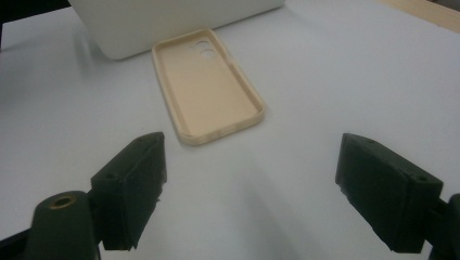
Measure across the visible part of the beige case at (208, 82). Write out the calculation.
Physical size ≈ 8.5 cm
Edge pixels: (164, 99), (240, 71)
Size in pixels = √((240 − 164)² + (99 − 71)²) = 81 px
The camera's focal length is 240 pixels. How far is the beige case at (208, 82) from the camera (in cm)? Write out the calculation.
Distance from the camera = focal length × physical size ÷ size in pixels = 240 × 8.5 ÷ 81 = 25.2 cm
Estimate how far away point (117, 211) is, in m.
0.065
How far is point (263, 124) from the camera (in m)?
0.214
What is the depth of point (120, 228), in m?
0.066
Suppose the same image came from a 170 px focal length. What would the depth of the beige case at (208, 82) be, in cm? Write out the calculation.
Distance from the camera = focal length × physical size ÷ size in pixels = 170 × 8.5 ÷ 81 = 17.8 cm
